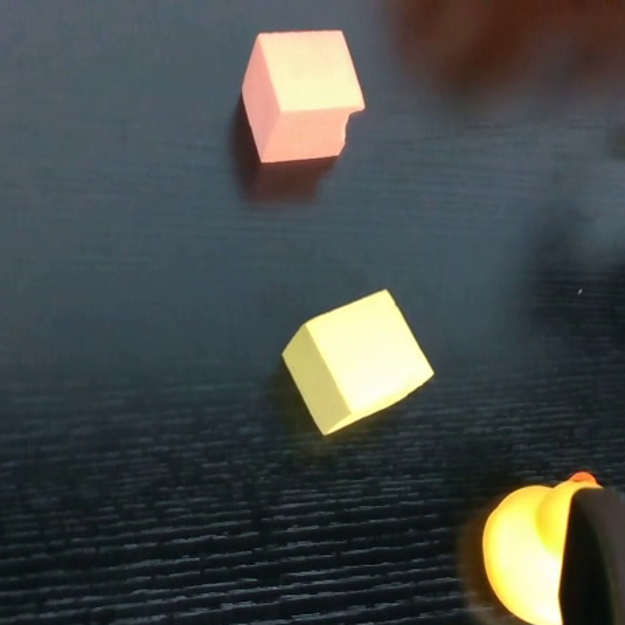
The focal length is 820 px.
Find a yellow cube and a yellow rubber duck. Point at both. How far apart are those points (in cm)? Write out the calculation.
Yellow cube: at (356, 358), depth ≈ 29.5 cm
Yellow rubber duck: at (525, 529), depth ≈ 30.5 cm
Offset across the image ≈ 8.9 cm
Depth offset = 30.5 − 29.5 = 1.0 cm
Straight-line distance = √(offset across the image² + depth offset²) = √(8.9² + 1.0²) = 9.0 cm
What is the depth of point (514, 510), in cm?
31.1
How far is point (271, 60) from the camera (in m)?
0.331
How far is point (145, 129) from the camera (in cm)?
35.0
